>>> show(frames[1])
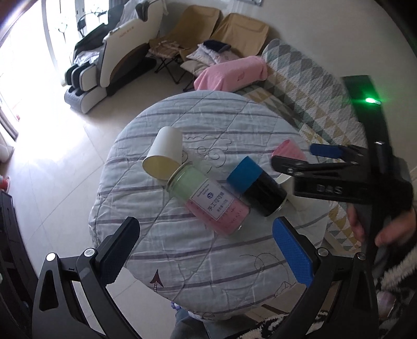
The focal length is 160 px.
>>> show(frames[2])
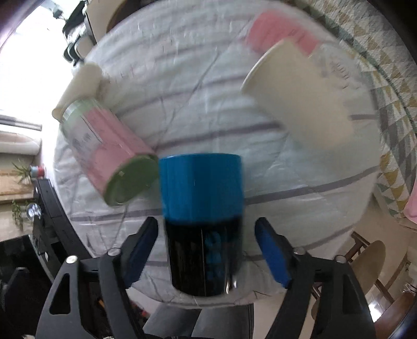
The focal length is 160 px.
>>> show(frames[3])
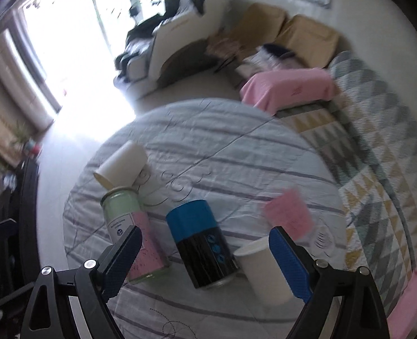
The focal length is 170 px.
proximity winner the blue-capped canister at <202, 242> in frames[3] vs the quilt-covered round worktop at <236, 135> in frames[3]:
blue-capped canister
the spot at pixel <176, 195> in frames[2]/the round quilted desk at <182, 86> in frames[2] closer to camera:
spot at pixel <176, 195> in frames[2]
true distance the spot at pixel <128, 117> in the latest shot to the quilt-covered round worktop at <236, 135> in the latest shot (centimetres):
146
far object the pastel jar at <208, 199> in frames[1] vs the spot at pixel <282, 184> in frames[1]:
spot at pixel <282, 184> in frames[1]
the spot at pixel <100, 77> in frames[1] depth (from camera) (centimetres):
106
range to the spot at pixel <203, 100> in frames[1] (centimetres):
43
